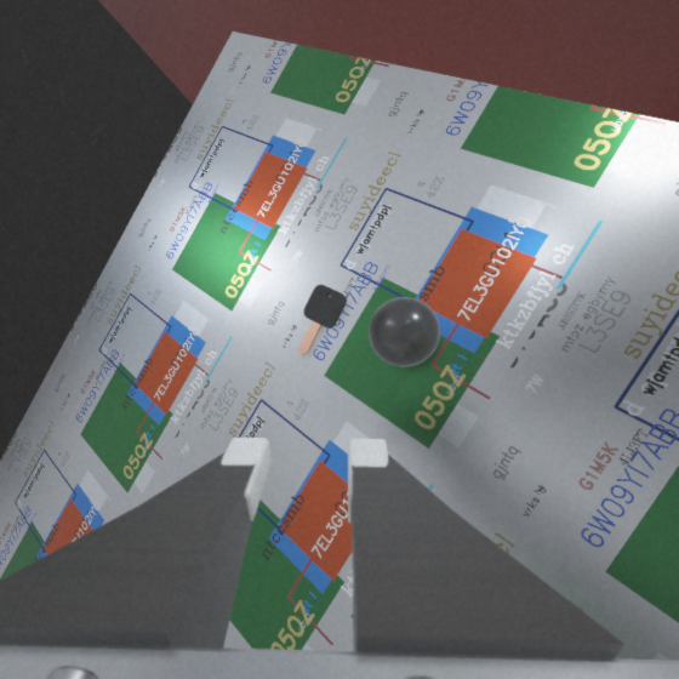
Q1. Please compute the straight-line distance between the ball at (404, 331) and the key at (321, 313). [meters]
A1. 0.074

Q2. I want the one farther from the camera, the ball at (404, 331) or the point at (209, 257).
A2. point at (209, 257)

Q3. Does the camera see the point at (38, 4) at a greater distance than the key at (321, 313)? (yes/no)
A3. Yes

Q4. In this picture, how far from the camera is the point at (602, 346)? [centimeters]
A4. 15.7

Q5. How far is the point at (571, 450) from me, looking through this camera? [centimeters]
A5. 15.6

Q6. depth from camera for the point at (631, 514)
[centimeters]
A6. 14.5

